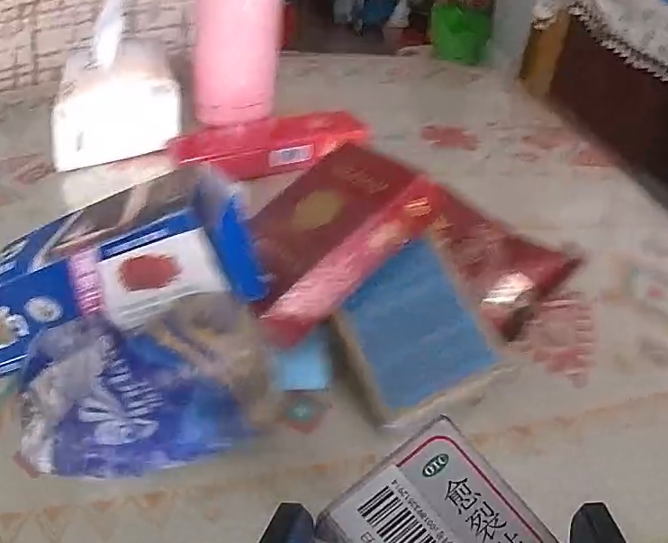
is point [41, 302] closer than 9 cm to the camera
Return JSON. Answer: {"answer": false}
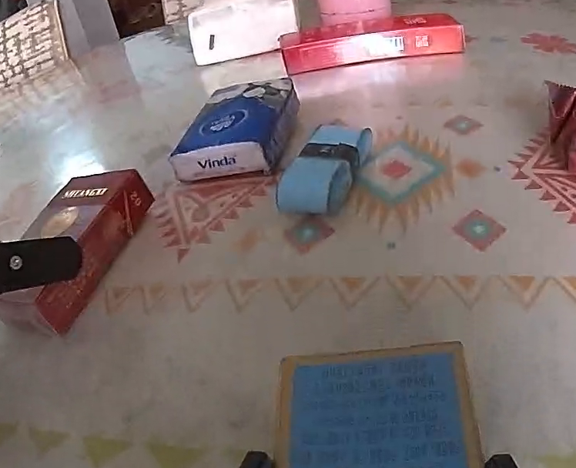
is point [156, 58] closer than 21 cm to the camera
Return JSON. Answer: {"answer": false}
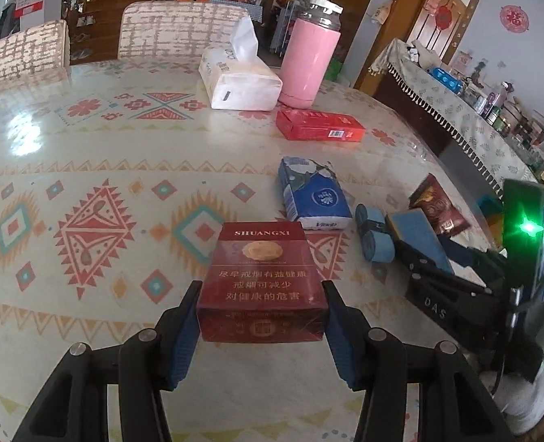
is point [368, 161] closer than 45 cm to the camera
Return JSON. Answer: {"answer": true}
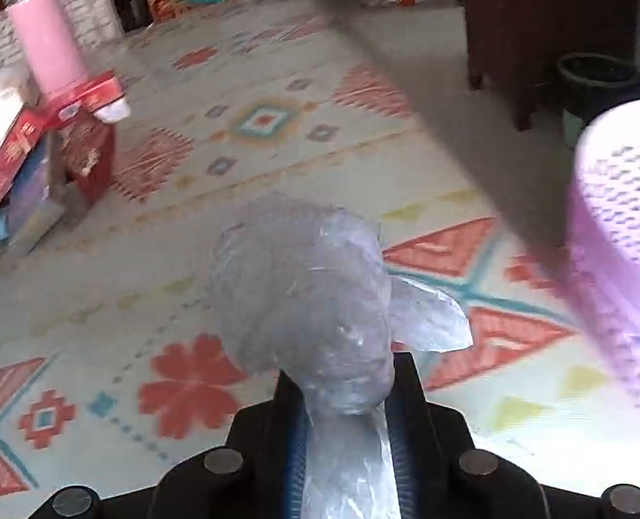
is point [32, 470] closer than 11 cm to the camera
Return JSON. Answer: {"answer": false}
